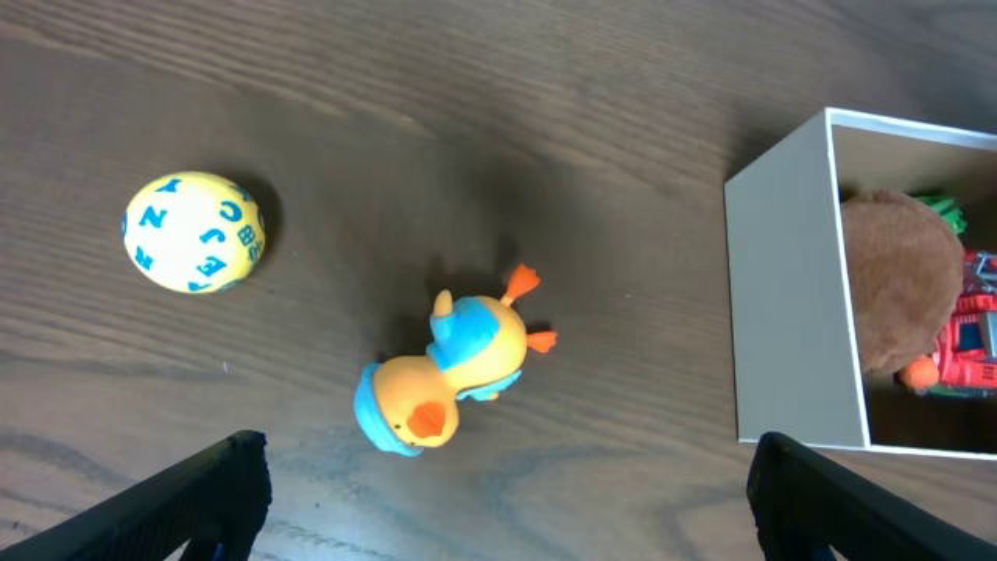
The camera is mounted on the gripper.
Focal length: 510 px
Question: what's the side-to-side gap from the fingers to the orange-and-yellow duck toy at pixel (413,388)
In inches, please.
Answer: Best guess: 1.8 inches to the left.

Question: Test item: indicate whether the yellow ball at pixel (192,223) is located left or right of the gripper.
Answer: Easy: left.

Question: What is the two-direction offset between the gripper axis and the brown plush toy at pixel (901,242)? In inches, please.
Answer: Move 9.1 inches to the right and 1.4 inches down.

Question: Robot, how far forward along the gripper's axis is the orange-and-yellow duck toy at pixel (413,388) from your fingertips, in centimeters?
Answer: Around 13.5 centimeters to go.

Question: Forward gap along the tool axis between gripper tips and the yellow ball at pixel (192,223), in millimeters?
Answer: Estimated 163 millimeters.

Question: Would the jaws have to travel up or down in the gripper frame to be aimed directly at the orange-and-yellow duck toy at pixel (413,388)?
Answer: Shift down.

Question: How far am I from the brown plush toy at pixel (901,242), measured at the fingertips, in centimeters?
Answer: That's about 30.8 centimeters.

